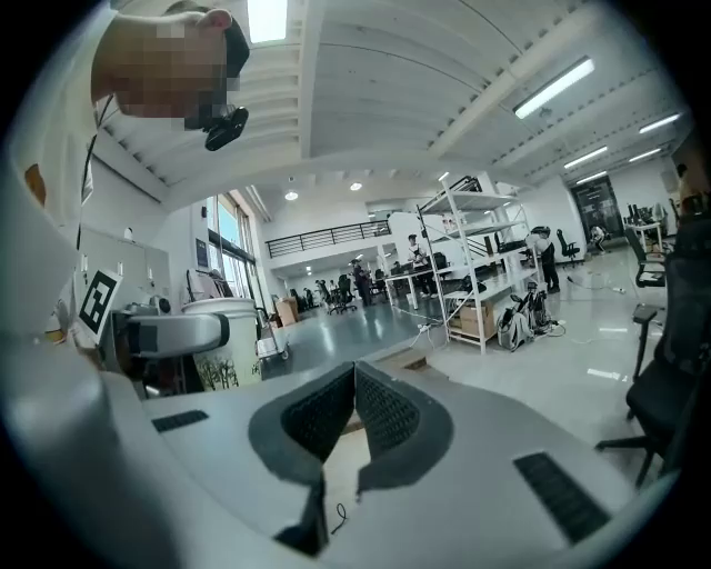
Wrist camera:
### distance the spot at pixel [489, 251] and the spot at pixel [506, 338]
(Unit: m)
5.05

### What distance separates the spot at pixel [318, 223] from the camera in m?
6.74

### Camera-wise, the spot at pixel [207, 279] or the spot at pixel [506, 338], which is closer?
spot at pixel [506, 338]

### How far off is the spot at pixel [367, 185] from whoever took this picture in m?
7.04

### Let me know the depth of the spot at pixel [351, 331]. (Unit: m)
2.96

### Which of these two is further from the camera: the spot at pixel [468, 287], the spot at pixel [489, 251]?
spot at pixel [489, 251]

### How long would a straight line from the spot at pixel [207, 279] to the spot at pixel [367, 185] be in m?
7.35

